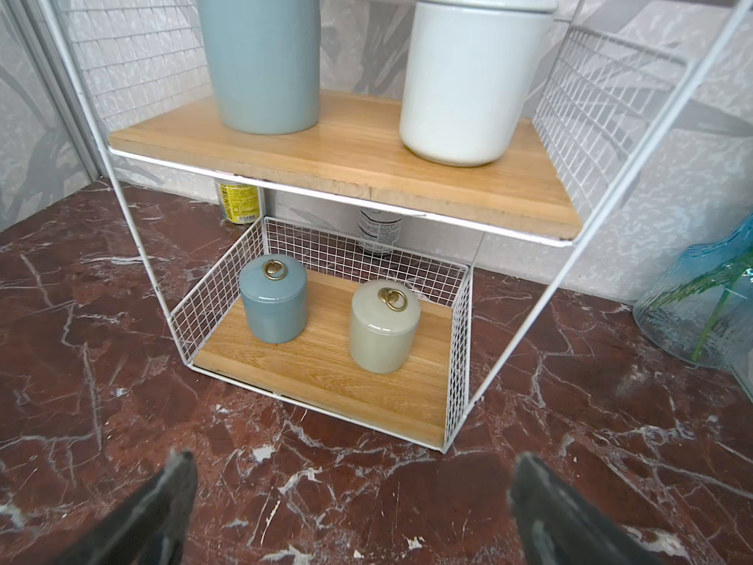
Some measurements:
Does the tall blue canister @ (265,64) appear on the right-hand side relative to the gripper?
nope

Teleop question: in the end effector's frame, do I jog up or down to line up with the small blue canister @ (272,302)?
down

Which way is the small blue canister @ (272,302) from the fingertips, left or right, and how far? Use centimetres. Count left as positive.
8.9

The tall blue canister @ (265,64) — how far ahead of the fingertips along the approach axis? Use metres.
0.183

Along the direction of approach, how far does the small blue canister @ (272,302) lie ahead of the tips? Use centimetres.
23.6

